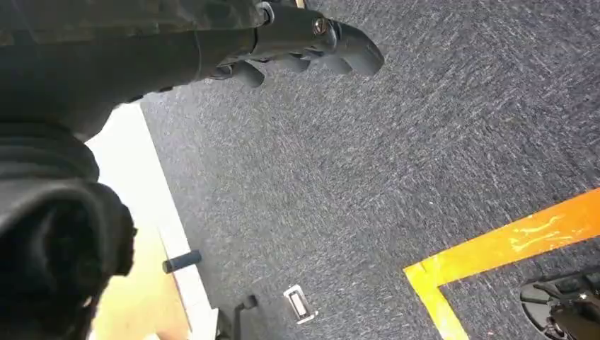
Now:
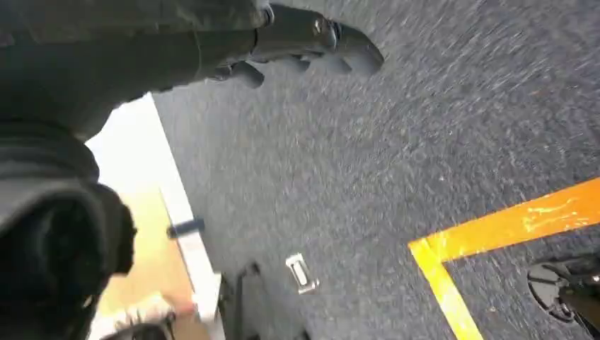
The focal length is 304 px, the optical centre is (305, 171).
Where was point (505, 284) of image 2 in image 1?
[500, 306]
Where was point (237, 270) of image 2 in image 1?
[234, 303]
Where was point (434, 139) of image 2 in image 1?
[421, 165]
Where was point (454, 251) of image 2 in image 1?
[449, 274]
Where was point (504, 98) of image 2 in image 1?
[481, 125]
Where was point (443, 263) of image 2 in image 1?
[439, 287]
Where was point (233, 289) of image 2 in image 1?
[231, 324]
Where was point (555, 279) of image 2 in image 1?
[546, 298]
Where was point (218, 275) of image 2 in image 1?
[215, 309]
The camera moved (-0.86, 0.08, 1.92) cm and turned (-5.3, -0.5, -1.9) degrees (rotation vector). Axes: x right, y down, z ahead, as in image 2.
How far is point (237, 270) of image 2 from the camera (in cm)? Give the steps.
In image 1: (234, 303)
Lens distortion: small
Without the rotation = (234, 303) rotated by (5.3, 0.5, 1.9) degrees = (235, 268)
Shift in x = 235 - 237 = -2 px, too small to triangulate
Depth ≈ 113.4 cm
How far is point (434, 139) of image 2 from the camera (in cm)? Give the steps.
In image 1: (421, 165)
Lens distortion: small
Without the rotation = (421, 165) rotated by (5.3, 0.5, 1.9) degrees = (425, 141)
Shift in x = 425 - 434 = -9 px, too small to triangulate
Depth ≈ 54.5 cm
